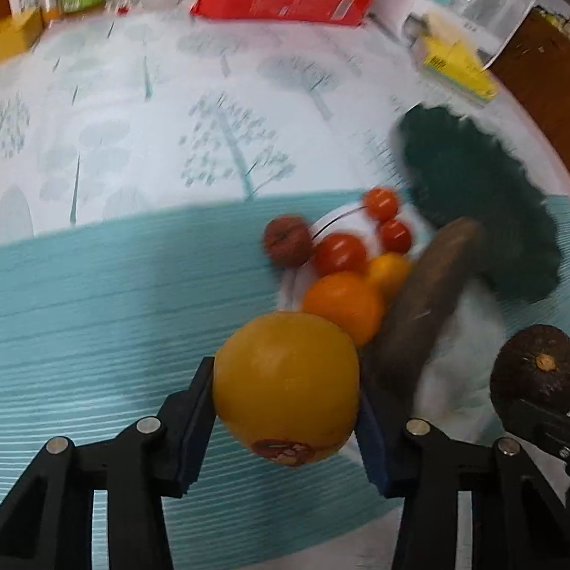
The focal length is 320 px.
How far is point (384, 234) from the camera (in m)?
0.213
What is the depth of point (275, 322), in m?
0.103
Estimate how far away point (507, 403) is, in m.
0.112
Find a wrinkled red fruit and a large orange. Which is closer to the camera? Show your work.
Wrinkled red fruit: at (287, 246), depth ~ 18.1 cm
Large orange: at (287, 386), depth ~ 8.8 cm
Comparison: 8.8 < 18.1
Answer: large orange
